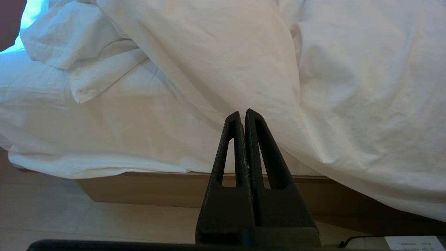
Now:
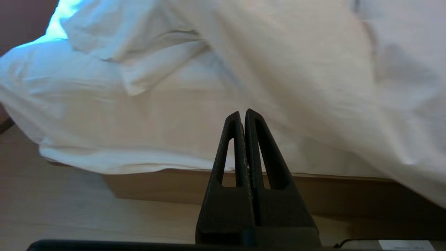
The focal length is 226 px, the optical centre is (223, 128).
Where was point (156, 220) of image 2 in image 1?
[130, 223]
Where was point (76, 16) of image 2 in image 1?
[32, 27]
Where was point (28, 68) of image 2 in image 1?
out of view
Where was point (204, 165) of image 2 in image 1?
[162, 167]
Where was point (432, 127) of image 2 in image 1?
[352, 126]
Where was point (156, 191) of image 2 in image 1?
[129, 195]
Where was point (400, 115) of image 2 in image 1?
[322, 114]
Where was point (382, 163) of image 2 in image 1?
[309, 162]
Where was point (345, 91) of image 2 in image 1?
[263, 93]
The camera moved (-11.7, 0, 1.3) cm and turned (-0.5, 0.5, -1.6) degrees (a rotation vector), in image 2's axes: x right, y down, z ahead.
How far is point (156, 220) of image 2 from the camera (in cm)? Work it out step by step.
Same point in image 1: (130, 223)
Lens distortion: small
With the camera's turn undone = (130, 223) rotated by (0.5, -0.5, 1.6) degrees = (125, 218)
Parallax in x = 125 − 156 = -31 px
Pixels from centre = 125 − 223 = -98 px
Depth = (focal length × move right − pixels from centre × move ahead) / parallax = (226 × (-11.7) − (-98) × 1.3) / (-31) = (-2644.2 − (-127.4)) / (-31) = -2516.8 / (-31) = 81.2 cm
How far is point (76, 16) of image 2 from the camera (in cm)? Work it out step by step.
Same point in image 1: (32, 27)
Lens distortion: small
With the camera's turn undone = (32, 27) rotated by (0.5, -0.5, 1.6) degrees = (31, 18)
Parallax in x = 31 − 76 = -45 px
Pixels from centre = 31 − 223 = -192 px
Depth = (focal length × move right − pixels from centre × move ahead) / parallax = (226 × (-11.7) − (-192) × 1.3) / (-45) = (-2644.2 − (-249.6)) / (-45) = -2394.6 / (-45) = 53.2 cm
